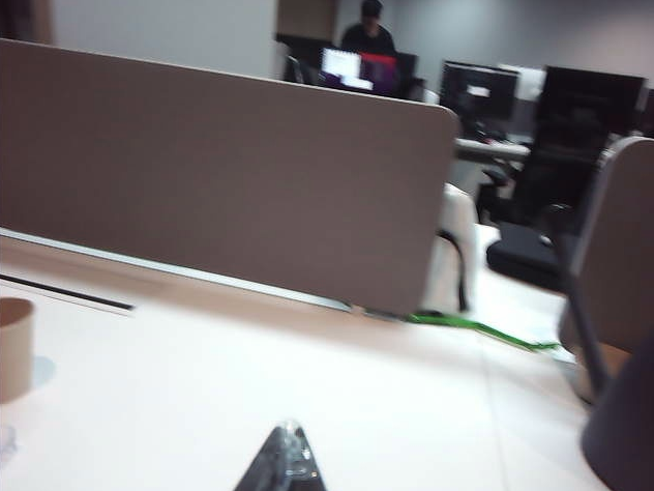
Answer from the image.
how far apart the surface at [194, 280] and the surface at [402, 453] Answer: 0.468m
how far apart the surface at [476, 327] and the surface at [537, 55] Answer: 4.434m
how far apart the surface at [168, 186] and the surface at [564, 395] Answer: 0.659m
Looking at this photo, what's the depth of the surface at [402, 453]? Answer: 0.502m
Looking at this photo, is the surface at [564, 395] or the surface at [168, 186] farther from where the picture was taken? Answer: The surface at [168, 186]
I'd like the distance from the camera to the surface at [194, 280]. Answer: 0.814m
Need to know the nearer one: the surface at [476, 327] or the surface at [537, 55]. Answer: The surface at [476, 327]
